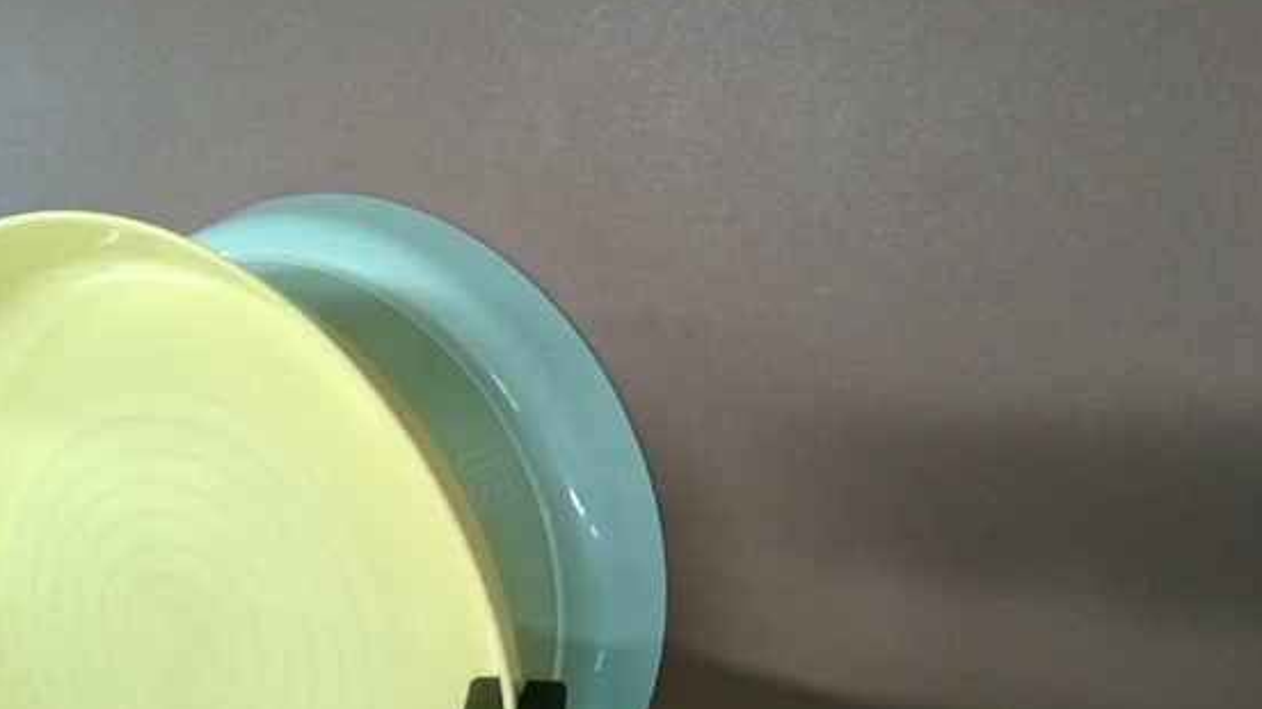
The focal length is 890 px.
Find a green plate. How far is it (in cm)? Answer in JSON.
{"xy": [531, 458], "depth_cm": 19.5}
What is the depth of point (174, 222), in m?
0.234
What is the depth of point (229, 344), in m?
0.173
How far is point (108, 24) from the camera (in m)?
0.233
